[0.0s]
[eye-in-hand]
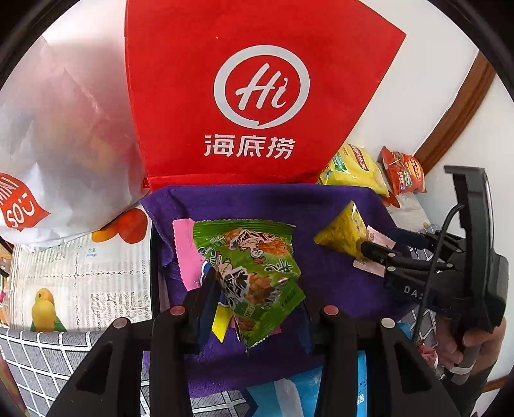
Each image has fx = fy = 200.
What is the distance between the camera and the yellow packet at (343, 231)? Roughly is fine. 217mm
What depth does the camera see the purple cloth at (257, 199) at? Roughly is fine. 243mm
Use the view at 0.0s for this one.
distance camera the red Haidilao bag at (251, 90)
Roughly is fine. 136mm
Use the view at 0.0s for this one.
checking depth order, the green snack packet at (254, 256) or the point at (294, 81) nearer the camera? the green snack packet at (254, 256)
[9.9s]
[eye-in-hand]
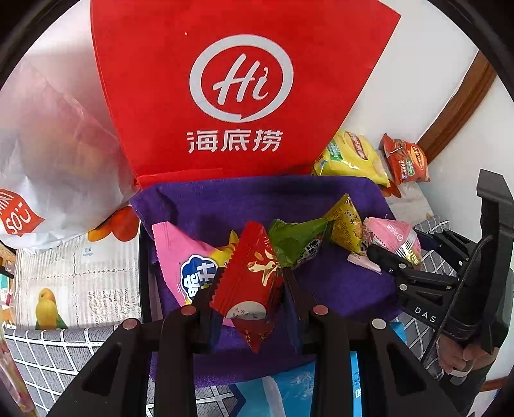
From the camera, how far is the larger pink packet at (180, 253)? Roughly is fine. 141mm
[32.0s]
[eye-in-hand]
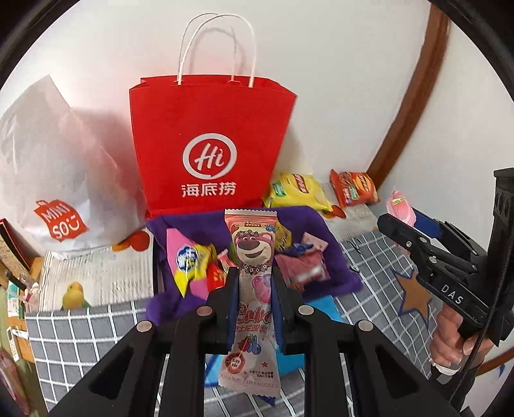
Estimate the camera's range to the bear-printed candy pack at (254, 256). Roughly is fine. 116mm
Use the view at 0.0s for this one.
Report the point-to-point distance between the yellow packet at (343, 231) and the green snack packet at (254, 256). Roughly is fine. 162mm
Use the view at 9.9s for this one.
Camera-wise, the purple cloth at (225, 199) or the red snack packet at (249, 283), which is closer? the red snack packet
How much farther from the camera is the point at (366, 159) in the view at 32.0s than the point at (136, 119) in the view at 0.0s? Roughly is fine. 437mm
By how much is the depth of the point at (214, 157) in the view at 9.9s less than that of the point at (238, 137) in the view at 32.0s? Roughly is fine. 75mm
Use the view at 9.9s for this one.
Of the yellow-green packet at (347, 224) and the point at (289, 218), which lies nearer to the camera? the yellow-green packet at (347, 224)
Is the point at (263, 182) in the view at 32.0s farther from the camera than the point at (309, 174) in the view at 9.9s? yes
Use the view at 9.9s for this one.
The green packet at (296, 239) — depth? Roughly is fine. 186mm
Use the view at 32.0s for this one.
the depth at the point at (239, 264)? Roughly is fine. 115mm
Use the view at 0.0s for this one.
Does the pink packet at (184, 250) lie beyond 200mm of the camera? no
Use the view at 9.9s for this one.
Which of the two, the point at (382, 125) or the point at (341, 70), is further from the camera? the point at (382, 125)
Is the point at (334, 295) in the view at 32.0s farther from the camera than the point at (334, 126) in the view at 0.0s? yes
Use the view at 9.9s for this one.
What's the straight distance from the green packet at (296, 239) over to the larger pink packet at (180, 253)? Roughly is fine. 106mm
